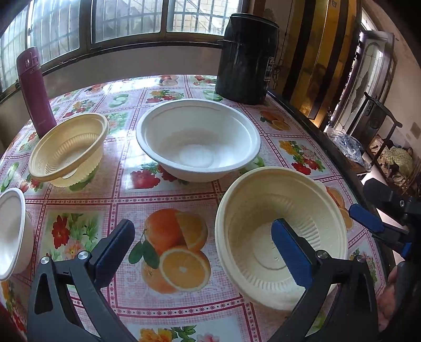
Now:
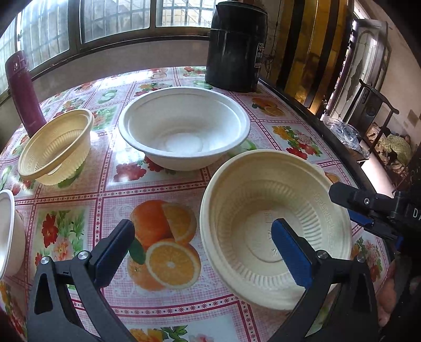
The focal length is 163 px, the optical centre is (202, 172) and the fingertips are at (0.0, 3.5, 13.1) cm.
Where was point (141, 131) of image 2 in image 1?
[156, 141]
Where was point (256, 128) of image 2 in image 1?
[263, 142]
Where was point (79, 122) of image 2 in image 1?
[92, 126]
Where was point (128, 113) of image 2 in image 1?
[145, 123]
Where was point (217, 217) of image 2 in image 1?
[228, 227]
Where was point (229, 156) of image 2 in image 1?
[241, 171]
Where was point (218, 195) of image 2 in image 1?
[230, 207]
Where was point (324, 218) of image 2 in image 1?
[323, 230]
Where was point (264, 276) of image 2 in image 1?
[268, 282]
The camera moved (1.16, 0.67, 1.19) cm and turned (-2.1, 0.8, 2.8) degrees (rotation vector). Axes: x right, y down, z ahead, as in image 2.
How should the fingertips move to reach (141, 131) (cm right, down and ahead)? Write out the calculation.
In image 1: (156, 141)
Lens distortion: too large to triangulate
Depth ≈ 19.1 cm
Right of the camera ≈ -7.7 cm
Down from the camera ≈ -5.2 cm
From the fingertips = (right, down, depth) - fingertips = (-7.7, -5.2, 19.1) - (0.0, 3.5, 13.1) = (-7.7, -8.7, 6.0) cm
If I closed now, would that point be between the fingertips? no
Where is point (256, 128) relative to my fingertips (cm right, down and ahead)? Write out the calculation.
In image 1: (263, 142)
Lens distortion: small
Corrected for the turn = (263, 142) rotated by (2.1, -0.8, -2.8) degrees = (259, 133)
Parallax in y = 133 - 128 = 5 px, too small to triangulate
Depth ≈ 25.9 cm
Right of the camera ≈ 9.2 cm
Down from the camera ≈ -7.5 cm
From the fingertips = (right, down, depth) - fingertips = (9.2, -7.5, 25.9) - (0.0, 3.5, 13.1) = (9.2, -11.0, 12.8) cm
If I closed now, would that point be between the fingertips? no
